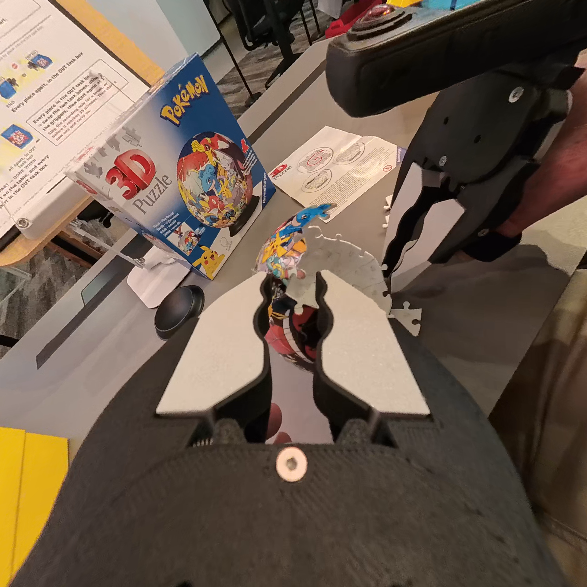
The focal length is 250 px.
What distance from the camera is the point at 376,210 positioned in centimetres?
30.2

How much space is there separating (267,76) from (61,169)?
379.6 centimetres

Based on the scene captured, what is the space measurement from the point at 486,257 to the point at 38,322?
0.839 meters

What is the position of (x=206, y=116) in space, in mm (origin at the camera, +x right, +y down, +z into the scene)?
(-106, -217, 302)

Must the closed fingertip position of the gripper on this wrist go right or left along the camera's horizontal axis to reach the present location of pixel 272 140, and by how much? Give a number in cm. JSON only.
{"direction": "left", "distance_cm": 4.6}

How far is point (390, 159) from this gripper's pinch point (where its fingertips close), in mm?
292

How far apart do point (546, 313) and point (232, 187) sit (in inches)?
14.42

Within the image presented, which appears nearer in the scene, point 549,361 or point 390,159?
point 549,361

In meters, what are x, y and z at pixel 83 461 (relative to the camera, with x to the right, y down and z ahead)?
(-0.045, 0.036, 0.053)

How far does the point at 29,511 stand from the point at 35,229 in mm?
301

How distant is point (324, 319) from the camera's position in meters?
0.099

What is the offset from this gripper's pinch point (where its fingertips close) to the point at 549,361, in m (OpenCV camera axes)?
(0.203, 0.065, 0.053)

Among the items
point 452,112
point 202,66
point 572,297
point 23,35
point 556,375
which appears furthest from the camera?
point 23,35

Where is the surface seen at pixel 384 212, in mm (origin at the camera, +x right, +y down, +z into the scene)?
(110, -98, 296)

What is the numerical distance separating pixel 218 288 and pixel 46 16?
0.406 metres

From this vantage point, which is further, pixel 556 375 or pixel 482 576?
pixel 556 375

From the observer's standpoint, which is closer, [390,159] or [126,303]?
[390,159]

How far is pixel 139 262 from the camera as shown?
0.452 meters

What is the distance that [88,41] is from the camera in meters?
0.323

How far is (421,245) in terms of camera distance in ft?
0.592

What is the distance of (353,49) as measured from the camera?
0.095 m

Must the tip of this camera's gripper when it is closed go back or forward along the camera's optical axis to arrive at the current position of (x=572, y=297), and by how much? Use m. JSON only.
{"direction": "forward", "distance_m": 0.075}

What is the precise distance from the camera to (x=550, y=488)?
0.169 metres

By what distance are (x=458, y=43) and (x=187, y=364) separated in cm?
15.1

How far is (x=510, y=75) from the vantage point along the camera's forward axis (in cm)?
11.5

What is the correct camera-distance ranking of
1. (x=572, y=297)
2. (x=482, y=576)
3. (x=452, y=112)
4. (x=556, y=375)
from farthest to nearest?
(x=572, y=297) > (x=556, y=375) > (x=452, y=112) > (x=482, y=576)

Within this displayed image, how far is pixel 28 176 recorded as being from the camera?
301 mm
